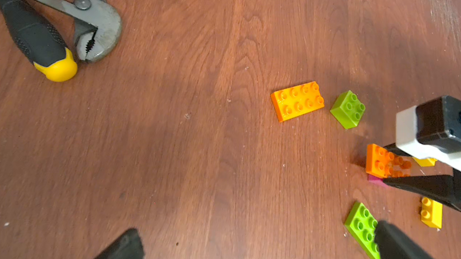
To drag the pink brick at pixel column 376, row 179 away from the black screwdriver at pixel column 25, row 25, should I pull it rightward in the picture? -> Yes.
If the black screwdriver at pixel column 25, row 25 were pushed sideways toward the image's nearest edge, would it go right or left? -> Left.
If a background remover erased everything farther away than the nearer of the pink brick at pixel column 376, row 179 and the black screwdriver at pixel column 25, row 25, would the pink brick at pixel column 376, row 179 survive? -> No.
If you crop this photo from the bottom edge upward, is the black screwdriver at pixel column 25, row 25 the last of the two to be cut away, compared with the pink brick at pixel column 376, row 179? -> Yes.
